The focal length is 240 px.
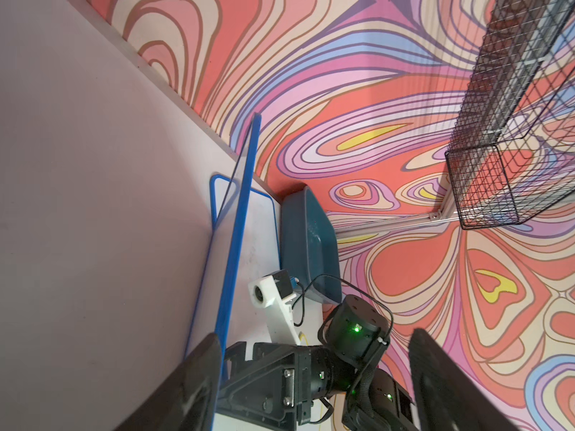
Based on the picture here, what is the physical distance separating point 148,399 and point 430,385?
0.08 m

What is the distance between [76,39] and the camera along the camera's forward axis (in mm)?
225

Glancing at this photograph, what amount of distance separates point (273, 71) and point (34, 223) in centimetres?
29.9

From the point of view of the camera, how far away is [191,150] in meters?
0.34

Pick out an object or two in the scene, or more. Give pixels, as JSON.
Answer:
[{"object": "teal-blue storage box", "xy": [309, 239]}]

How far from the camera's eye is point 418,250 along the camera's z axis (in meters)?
0.79

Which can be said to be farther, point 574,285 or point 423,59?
point 574,285

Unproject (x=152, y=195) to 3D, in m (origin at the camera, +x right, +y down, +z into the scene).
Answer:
(-0.144, -0.020, 0.270)

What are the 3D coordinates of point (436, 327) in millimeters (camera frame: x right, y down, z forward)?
(453, 316, 699)

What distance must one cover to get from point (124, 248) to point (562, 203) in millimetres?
1084

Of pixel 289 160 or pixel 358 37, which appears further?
pixel 289 160

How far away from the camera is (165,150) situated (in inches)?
11.72

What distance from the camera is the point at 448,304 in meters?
0.70

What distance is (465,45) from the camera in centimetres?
31.4

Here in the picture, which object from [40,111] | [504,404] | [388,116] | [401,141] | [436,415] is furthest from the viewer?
[504,404]

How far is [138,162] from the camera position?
0.26 meters

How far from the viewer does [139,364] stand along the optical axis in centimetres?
22.8
